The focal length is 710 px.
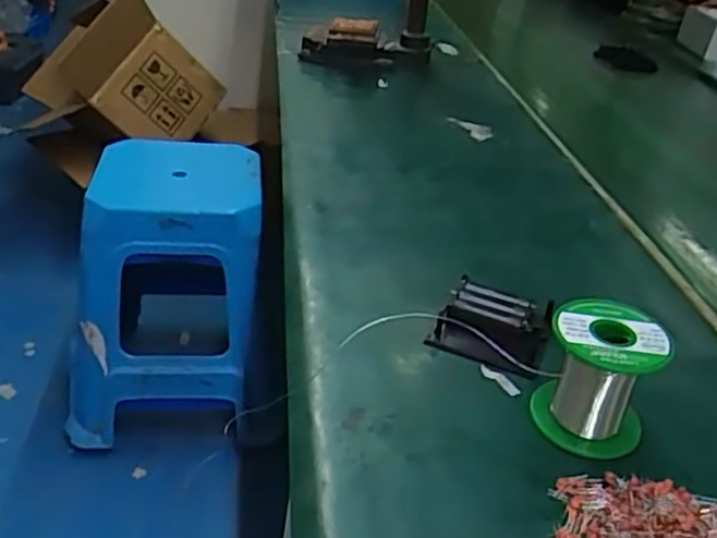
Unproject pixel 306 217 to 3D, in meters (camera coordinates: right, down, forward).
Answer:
(-0.048, -0.048, 0.664)

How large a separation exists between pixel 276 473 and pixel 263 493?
43 mm

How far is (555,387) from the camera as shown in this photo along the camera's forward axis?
1.574ft

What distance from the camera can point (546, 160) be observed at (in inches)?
34.24

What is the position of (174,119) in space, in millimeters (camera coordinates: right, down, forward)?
(-468, -382, 1815)

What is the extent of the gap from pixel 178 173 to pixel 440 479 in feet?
3.310

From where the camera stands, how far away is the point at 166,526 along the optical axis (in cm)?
122.7

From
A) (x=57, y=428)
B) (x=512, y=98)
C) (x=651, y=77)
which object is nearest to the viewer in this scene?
(x=512, y=98)

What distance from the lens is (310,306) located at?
1.783 feet

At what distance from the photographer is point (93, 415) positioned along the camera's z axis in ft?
4.360

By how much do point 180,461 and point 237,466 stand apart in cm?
10.7

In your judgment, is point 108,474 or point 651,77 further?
point 651,77

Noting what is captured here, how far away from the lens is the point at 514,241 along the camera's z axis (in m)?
0.655

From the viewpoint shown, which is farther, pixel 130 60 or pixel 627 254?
pixel 130 60

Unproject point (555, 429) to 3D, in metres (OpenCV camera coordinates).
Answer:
(0.125, 0.102, 0.453)

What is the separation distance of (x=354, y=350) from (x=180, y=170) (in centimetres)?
90.2

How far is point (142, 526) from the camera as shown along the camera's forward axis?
1224 millimetres

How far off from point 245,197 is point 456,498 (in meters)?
0.906

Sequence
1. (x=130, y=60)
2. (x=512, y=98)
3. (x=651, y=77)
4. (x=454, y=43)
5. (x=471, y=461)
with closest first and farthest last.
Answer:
(x=471, y=461) < (x=512, y=98) < (x=454, y=43) < (x=651, y=77) < (x=130, y=60)

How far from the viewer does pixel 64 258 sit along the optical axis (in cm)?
181.5

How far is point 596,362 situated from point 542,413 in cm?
7.2

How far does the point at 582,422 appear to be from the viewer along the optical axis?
44.3 centimetres
